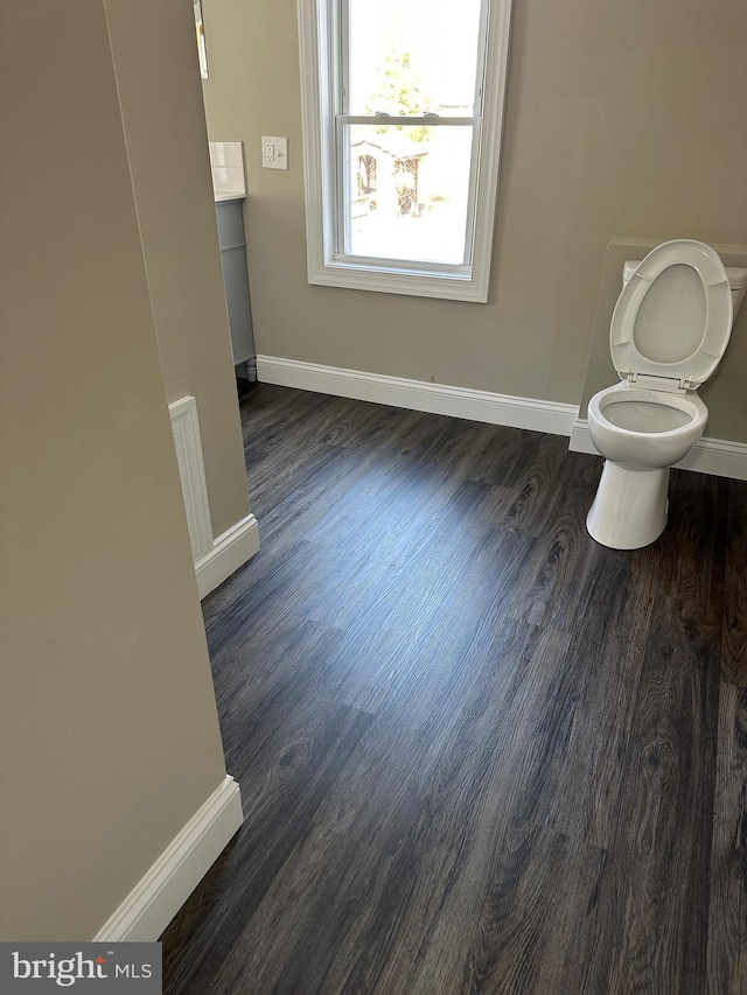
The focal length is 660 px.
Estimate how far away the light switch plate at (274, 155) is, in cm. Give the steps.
Edge pixels: (275, 136), (275, 169)
True span ≈ 15.3 cm
Apparent span = 169 - 136 = 33 px
Distance = focal length × true span / apparent span = 660 × 15.3 / 33 = 306.0 cm
